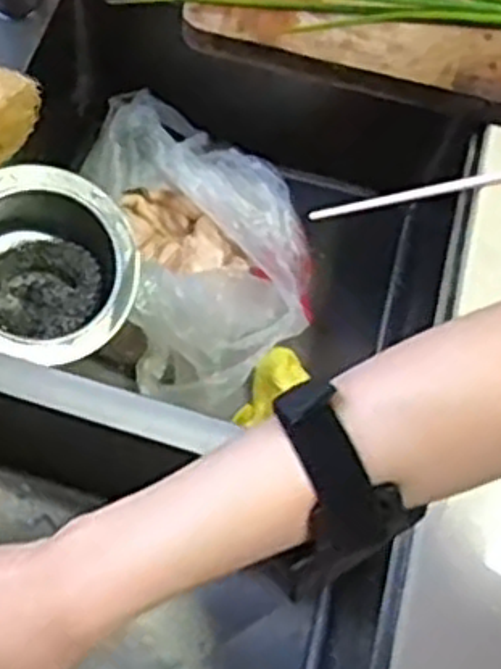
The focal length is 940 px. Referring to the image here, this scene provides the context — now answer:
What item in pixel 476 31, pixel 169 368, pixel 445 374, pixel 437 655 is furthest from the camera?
pixel 169 368

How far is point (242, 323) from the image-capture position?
74.0cm

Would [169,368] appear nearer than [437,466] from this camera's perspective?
No

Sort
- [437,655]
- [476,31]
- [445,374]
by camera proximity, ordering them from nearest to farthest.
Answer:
[445,374]
[437,655]
[476,31]

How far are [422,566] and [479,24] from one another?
0.35 meters

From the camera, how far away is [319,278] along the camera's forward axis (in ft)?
2.67

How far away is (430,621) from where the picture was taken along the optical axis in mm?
531

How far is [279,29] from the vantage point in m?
0.62

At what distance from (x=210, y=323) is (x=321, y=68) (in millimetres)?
212

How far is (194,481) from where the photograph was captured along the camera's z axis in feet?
1.21

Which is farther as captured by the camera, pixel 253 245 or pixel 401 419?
pixel 253 245

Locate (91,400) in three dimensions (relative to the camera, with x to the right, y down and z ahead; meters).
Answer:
(-0.096, 0.038, 0.568)

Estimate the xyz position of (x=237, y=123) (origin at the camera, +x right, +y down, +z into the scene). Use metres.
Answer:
(-0.012, -0.209, 0.913)

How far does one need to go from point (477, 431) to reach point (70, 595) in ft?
0.52

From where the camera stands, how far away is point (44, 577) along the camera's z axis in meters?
0.36

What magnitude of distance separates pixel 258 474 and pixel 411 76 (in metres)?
0.36

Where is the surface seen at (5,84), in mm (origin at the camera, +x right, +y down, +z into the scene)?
(-154, -156, 565)

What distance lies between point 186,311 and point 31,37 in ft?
0.79

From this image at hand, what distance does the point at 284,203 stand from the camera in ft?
2.58

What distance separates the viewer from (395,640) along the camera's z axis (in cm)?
53.0

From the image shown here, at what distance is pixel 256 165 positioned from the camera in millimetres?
790

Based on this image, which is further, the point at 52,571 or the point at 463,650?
the point at 463,650

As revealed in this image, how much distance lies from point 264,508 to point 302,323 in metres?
0.39
